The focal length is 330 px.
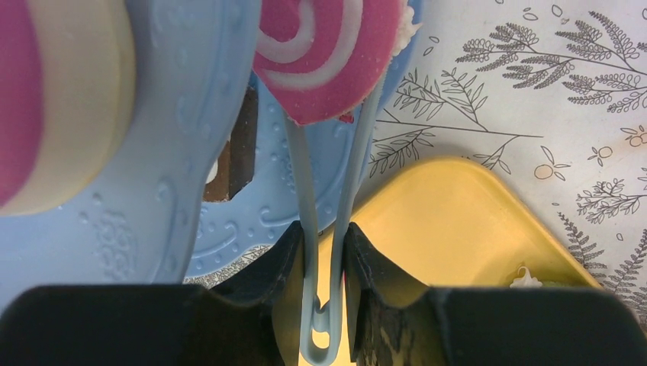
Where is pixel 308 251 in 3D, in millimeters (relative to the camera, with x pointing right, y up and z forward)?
(-7, -27, 137)

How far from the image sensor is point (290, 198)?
6.89 inches

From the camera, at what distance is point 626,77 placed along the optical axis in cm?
14.4

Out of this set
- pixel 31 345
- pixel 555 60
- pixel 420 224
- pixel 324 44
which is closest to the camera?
pixel 31 345

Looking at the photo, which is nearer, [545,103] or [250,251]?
[545,103]

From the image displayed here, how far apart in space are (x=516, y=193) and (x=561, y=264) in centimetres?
4.8

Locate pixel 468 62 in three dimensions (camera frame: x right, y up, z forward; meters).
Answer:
(0.065, 0.057, 0.151)

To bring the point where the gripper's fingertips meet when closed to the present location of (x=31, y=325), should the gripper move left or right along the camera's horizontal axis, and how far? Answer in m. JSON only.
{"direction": "left", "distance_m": 0.028}

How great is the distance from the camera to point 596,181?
0.16 m

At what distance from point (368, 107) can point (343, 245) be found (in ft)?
0.17

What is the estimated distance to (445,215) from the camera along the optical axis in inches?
7.01

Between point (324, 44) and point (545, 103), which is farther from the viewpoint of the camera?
point (545, 103)

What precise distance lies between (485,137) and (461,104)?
0.068 feet

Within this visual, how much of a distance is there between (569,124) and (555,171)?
0.02 metres

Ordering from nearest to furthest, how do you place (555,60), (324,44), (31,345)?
1. (31,345)
2. (324,44)
3. (555,60)

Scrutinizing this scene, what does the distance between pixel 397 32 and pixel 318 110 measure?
0.03 meters

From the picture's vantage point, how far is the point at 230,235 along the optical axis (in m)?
0.19

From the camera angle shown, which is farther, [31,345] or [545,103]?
[545,103]

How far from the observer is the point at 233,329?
4.1 cm

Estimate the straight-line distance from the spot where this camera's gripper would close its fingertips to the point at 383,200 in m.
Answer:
0.04

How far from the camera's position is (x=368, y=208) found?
0.596 feet

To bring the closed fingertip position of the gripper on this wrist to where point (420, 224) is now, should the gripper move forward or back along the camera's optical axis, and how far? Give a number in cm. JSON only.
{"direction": "forward", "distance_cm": 3.4}

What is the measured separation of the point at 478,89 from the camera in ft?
0.51

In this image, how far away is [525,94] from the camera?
5.98 inches

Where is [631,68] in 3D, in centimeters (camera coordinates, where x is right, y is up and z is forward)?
(13.3, 5.2, 14.2)

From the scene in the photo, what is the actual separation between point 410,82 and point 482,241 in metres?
0.10

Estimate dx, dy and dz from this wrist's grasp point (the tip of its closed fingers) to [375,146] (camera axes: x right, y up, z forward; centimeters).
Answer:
(2.6, 4.0, 2.3)
